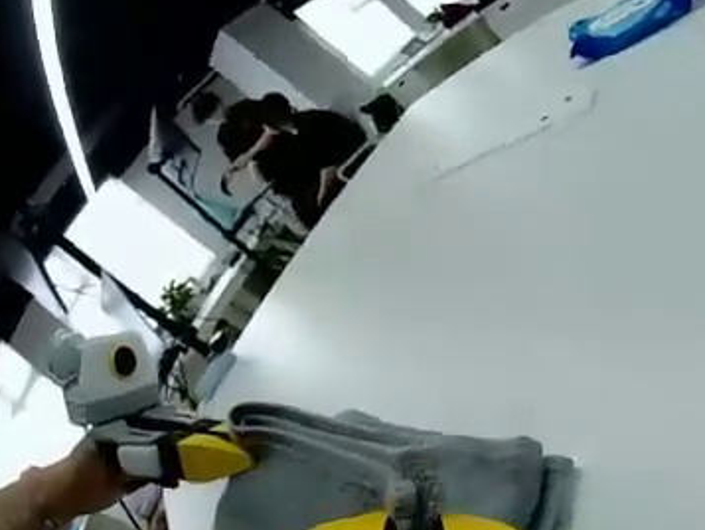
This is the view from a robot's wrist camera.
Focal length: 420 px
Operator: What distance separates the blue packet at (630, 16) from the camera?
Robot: 0.33m
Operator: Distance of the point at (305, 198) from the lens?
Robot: 2.48m
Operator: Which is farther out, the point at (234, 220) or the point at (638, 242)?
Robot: the point at (234, 220)
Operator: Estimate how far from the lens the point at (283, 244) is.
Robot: 2.49m
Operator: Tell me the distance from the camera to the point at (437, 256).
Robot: 0.36m
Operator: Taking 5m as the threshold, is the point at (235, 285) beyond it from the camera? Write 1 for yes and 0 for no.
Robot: 0
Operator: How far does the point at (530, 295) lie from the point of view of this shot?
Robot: 0.23m
